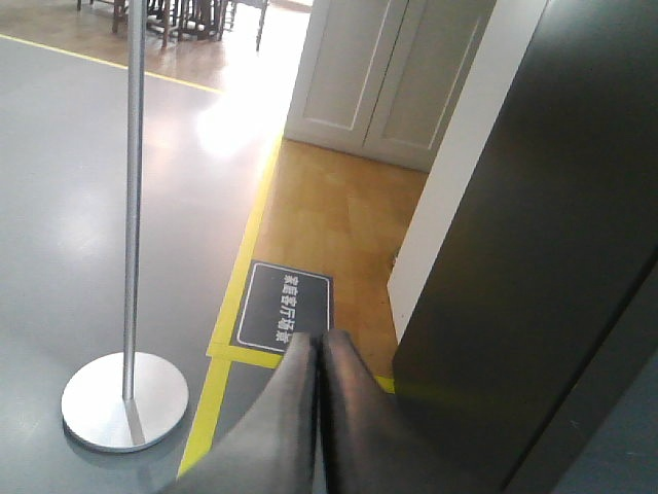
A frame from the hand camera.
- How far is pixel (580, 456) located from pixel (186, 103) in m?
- around 2.89 m
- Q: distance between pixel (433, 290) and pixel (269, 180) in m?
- around 1.30 m
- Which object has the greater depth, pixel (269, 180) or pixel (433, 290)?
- pixel (269, 180)
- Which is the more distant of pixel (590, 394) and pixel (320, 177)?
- pixel (320, 177)
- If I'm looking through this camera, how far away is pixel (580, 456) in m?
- around 0.66 m
